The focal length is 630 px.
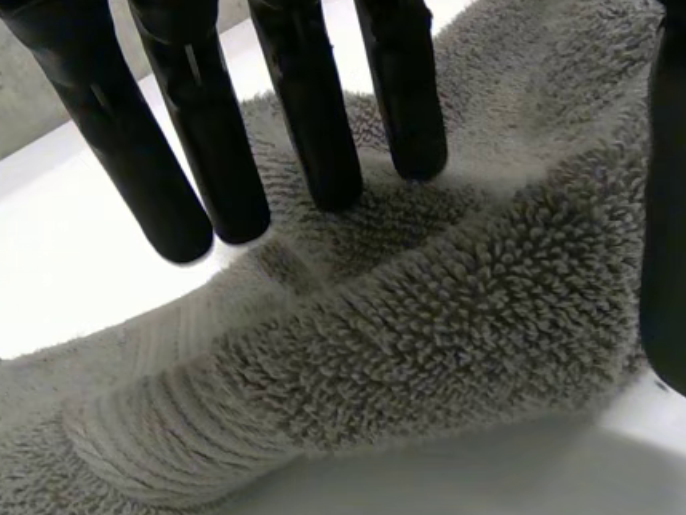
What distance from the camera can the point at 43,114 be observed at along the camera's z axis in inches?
26.13

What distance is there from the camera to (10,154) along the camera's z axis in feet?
2.12

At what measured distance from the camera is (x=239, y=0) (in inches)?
30.86

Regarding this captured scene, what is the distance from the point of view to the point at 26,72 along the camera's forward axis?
2.131 ft
